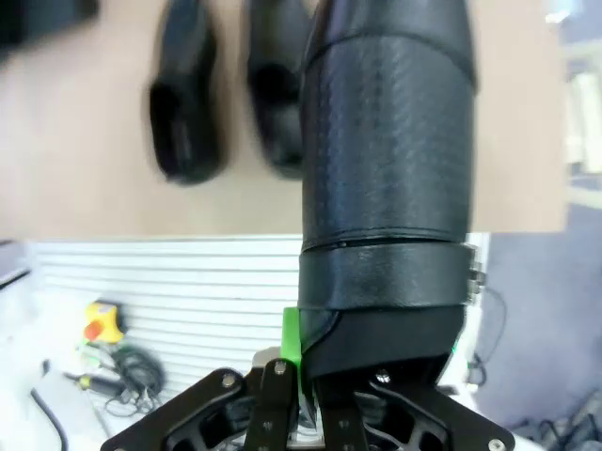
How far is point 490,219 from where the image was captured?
40.8cm

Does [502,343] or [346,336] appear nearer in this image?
[346,336]

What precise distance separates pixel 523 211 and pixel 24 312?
1.244 m

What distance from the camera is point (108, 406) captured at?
2.498 ft

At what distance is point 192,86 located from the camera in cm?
31.8

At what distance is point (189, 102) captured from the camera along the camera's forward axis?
0.325 metres

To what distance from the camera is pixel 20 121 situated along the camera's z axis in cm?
44.0

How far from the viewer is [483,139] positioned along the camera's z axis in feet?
1.242

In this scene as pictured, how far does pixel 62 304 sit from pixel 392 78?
2.855 ft

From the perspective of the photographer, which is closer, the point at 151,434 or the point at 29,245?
the point at 151,434

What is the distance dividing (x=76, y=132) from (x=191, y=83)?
10.37 inches

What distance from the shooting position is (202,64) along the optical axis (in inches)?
13.24

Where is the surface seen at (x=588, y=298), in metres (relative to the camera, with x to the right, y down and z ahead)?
(1.506, 0.350, 1.315)

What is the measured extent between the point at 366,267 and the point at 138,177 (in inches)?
17.17

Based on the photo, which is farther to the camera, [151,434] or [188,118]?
[188,118]

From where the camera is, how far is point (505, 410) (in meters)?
1.562

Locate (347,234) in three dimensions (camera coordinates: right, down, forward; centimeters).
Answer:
(1.4, 0.1, 10.2)

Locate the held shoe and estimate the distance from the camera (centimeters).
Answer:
(386, 141), 9.7 centimeters
